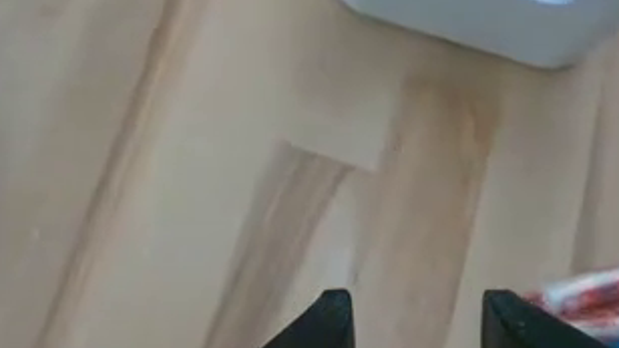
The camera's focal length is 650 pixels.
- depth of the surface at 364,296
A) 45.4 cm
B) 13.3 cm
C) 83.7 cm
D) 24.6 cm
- D)
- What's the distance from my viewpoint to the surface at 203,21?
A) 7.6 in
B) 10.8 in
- B)
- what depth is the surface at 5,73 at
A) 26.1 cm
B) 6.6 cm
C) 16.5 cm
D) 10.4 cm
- A)
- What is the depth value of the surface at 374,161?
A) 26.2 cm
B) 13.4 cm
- A)
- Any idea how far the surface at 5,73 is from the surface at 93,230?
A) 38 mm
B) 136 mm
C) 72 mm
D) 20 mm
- C)
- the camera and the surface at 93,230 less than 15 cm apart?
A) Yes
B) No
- B)
